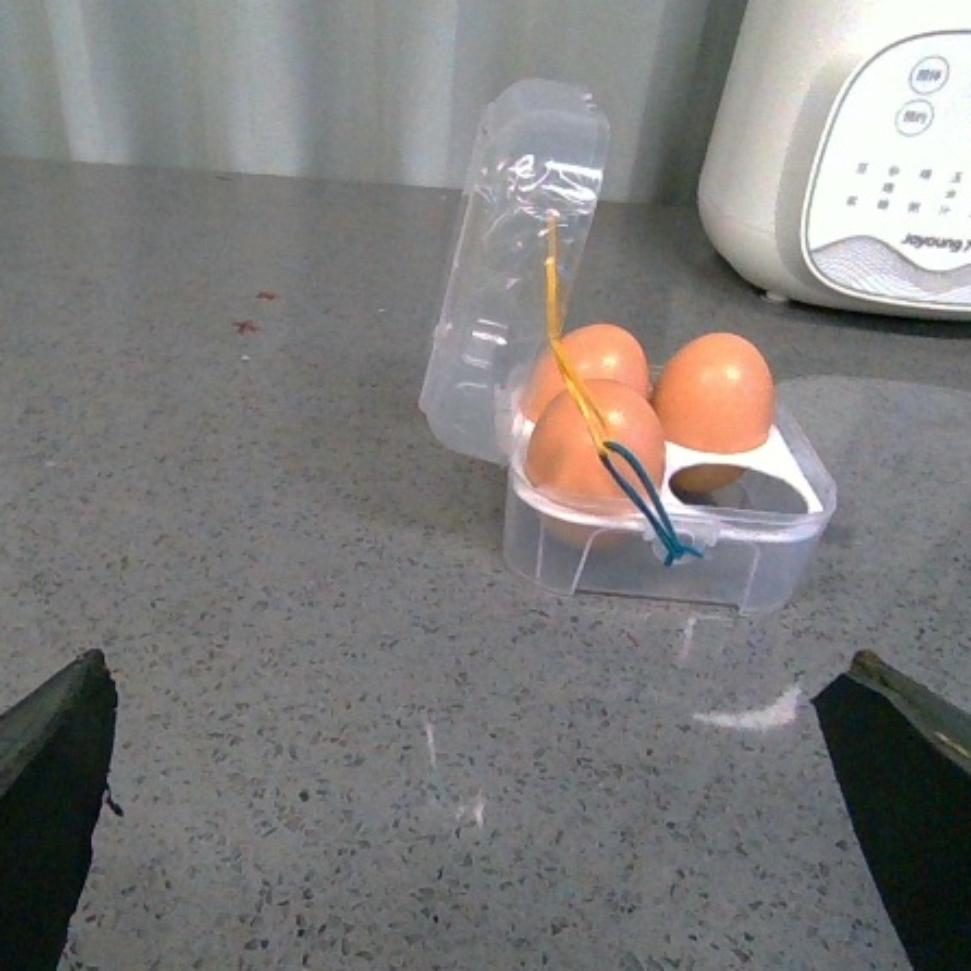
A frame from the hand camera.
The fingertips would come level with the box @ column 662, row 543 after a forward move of 124 millimetres.
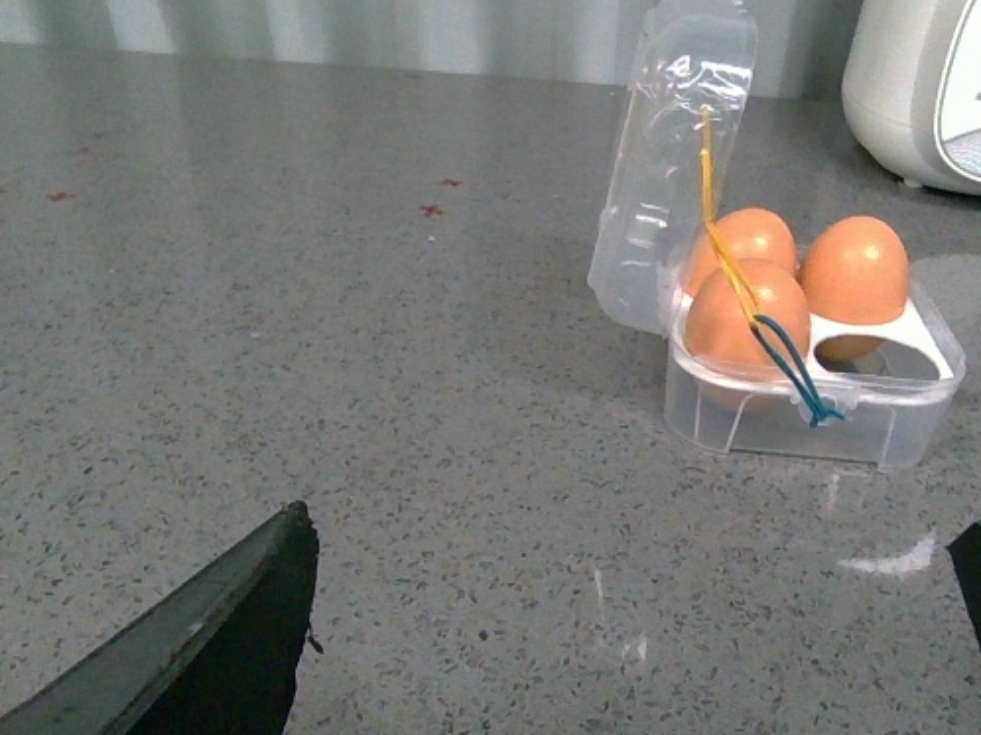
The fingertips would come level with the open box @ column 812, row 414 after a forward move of 124 millimetres.
